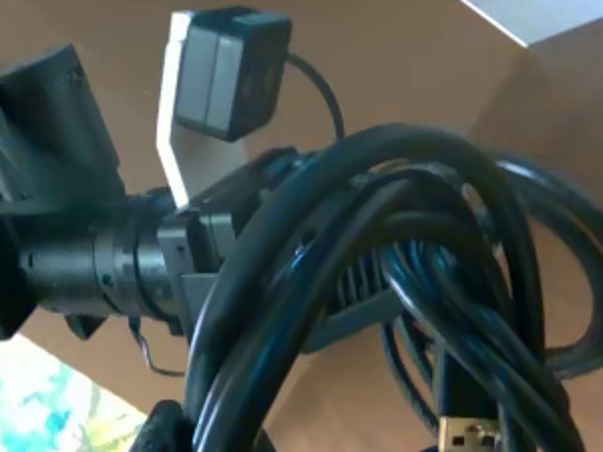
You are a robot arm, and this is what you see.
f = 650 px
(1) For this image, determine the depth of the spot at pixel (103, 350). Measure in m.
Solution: 1.011
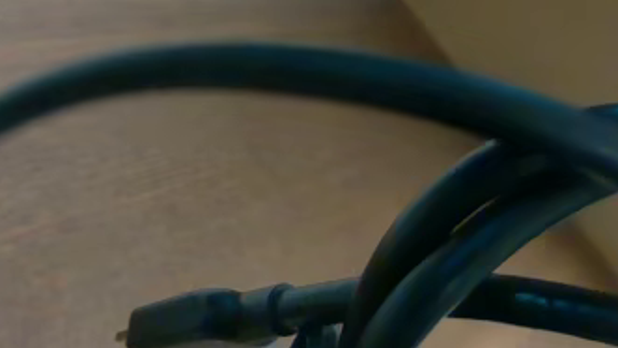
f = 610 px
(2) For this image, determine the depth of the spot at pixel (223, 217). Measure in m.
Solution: 0.512
